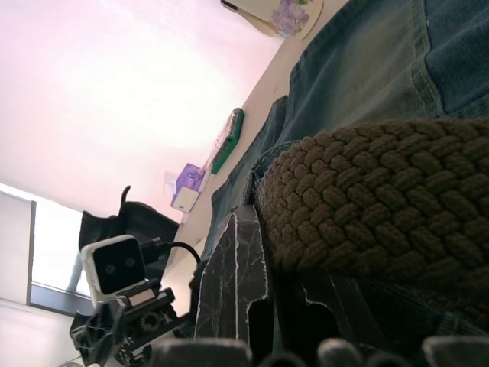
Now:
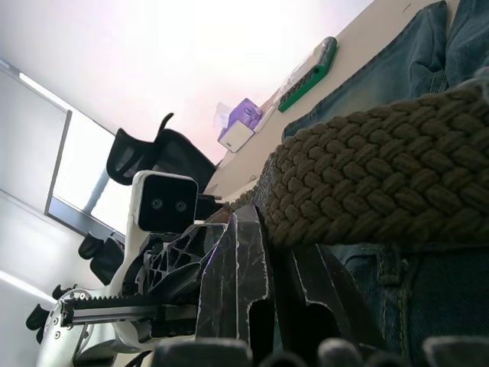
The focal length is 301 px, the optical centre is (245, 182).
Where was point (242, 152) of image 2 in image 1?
[194, 211]
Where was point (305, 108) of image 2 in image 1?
[224, 177]
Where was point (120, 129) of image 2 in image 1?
[84, 212]
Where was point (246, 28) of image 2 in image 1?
[175, 102]
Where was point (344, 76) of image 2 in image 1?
[246, 146]
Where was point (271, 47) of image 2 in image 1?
[201, 113]
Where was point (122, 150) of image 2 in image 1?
[91, 229]
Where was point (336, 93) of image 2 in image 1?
[240, 164]
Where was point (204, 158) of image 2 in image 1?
[167, 219]
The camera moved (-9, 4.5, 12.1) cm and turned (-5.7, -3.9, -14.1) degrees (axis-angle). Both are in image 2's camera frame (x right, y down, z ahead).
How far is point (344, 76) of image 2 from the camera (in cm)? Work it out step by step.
Same point in image 1: (246, 146)
Lens distortion: small
Corrected for the turn = (246, 146) rotated by (5.7, 3.9, 14.1) degrees = (279, 119)
Disparity in x = 279 - 344 = -65 px
Pixels from centre = 279 - 245 = 34 px
Depth = (focal length * move right - pixels from centre * move ahead) / disparity = (301 * (-9) - 34 * 12.1) / (-65) = (-2709 - 411.4) / (-65) = -3120.4 / (-65) = 48.0 cm
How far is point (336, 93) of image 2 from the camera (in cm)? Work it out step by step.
Same point in image 1: (240, 164)
Lens distortion: small
Corrected for the turn = (240, 164) rotated by (5.7, 3.9, 14.1) degrees = (269, 136)
Disparity in x = 269 - 336 = -67 px
Pixels from centre = 269 - 245 = 24 px
Depth = (focal length * move right - pixels from centre * move ahead) / disparity = (301 * (-9) - 24 * 12.1) / (-67) = (-2709 - 290.4) / (-67) = -2999.4 / (-67) = 44.8 cm
